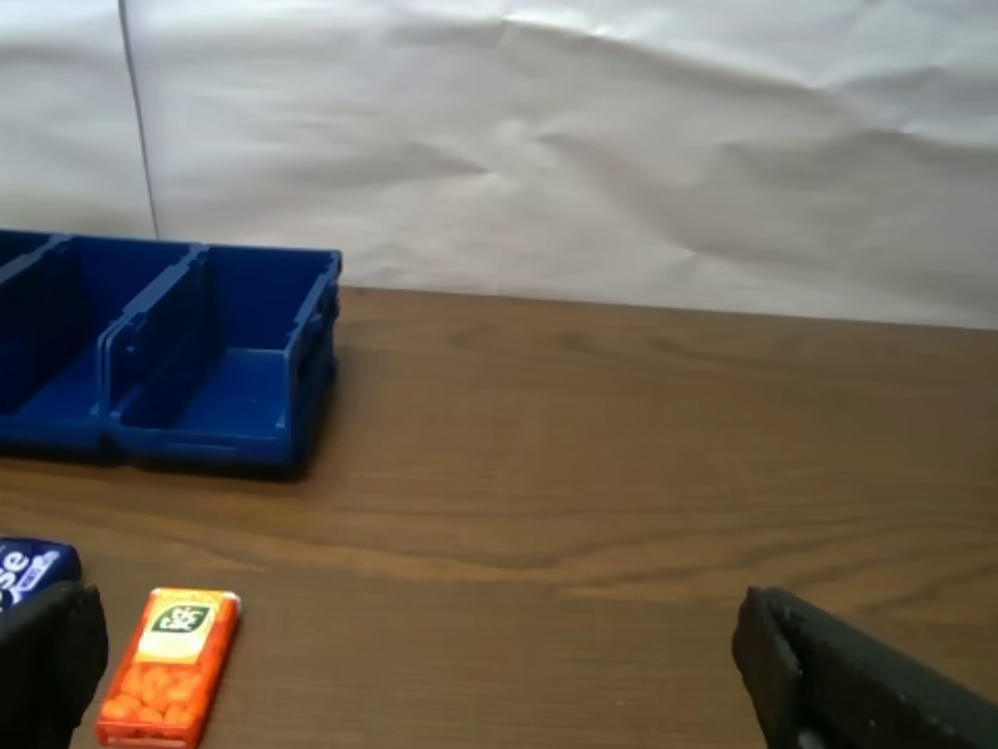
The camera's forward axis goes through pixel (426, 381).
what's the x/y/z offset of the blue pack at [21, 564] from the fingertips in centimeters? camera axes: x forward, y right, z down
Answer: (18.7, -17.2, 4.7)
